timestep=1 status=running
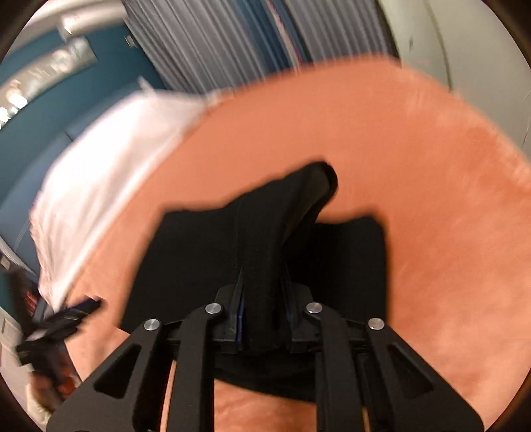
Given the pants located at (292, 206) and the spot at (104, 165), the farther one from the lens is the spot at (104, 165).
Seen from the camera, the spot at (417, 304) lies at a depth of 0.12 meters.
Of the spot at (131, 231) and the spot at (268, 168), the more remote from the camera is the spot at (131, 231).
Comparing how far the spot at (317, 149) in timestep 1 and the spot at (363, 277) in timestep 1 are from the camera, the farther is the spot at (317, 149) in timestep 1.
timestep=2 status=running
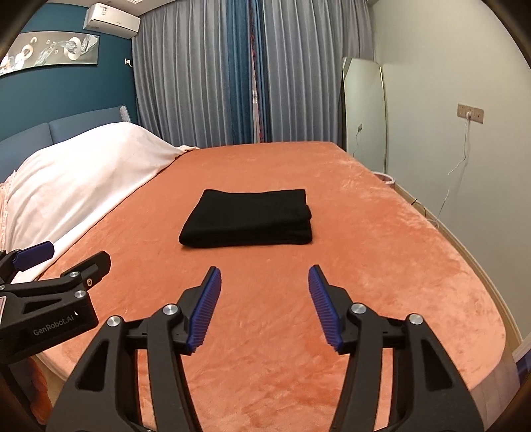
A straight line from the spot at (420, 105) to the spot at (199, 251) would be 1.87 meters long.
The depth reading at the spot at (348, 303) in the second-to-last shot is 0.14 meters.
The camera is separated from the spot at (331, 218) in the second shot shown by 0.51 meters.
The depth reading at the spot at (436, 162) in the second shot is 1.10 meters.
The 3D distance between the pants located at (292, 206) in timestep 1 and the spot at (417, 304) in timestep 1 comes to 0.13 meters.
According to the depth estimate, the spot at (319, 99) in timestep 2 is 1.82 meters from the camera.
